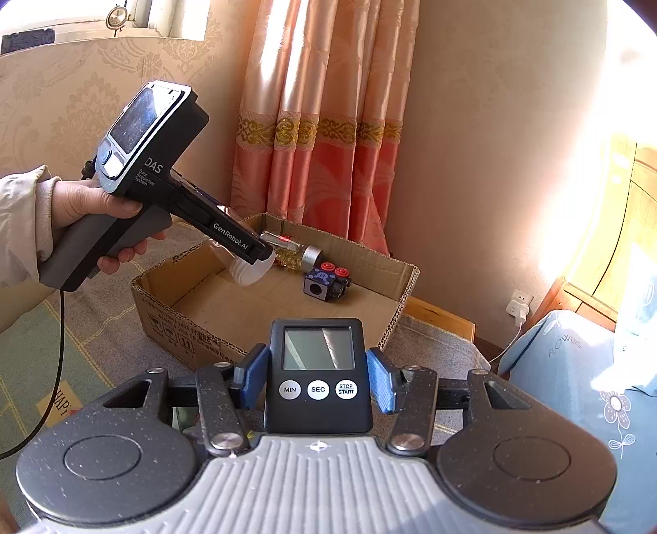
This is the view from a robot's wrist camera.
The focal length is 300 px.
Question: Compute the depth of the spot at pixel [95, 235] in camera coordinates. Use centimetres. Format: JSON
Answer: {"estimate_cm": 18.1}

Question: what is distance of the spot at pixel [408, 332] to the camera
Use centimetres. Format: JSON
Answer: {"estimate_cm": 40.7}

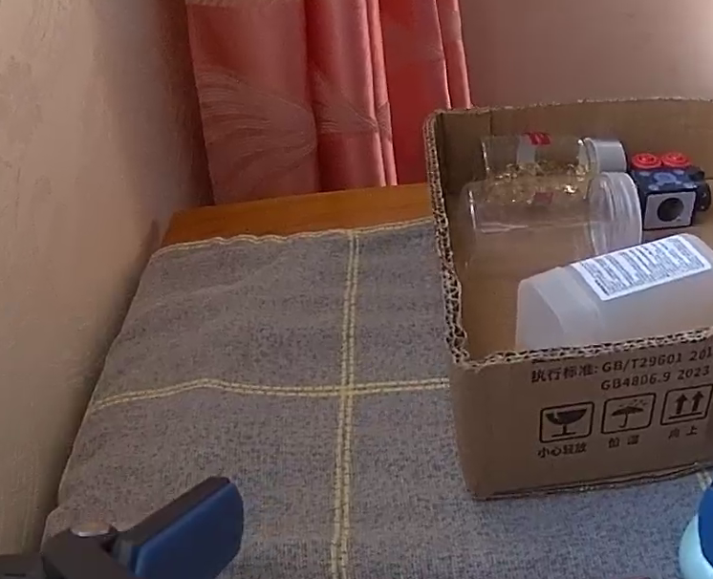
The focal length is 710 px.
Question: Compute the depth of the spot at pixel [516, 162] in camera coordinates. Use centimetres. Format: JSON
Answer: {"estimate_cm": 41.2}

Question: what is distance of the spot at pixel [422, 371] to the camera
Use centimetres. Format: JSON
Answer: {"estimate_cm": 35.4}

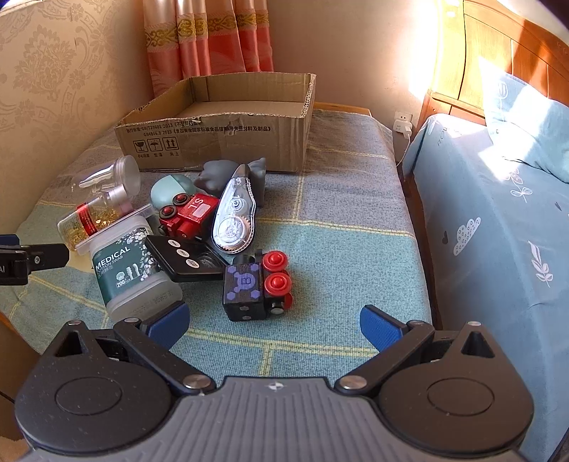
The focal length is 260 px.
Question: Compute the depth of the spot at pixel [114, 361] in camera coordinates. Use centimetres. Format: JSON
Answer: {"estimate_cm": 5.8}

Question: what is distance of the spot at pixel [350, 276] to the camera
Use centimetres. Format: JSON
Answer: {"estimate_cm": 22.7}

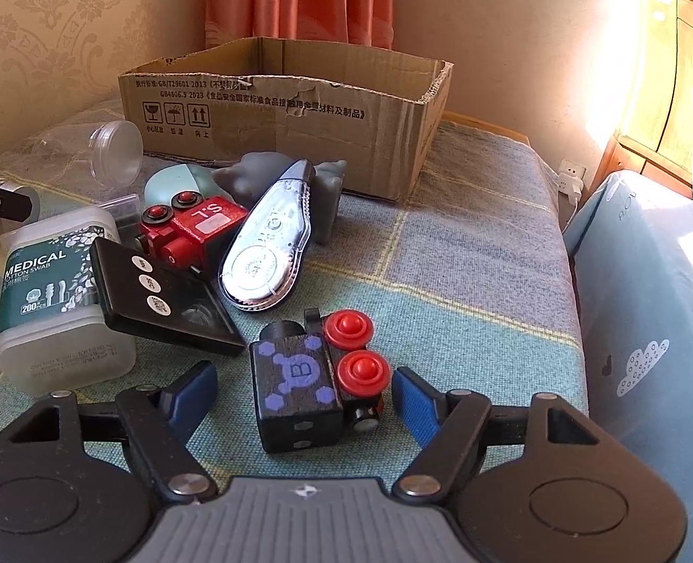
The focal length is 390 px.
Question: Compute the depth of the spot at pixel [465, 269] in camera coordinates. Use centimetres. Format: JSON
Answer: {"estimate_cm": 23.6}

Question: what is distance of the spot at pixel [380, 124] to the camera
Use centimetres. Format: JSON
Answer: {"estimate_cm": 23.6}

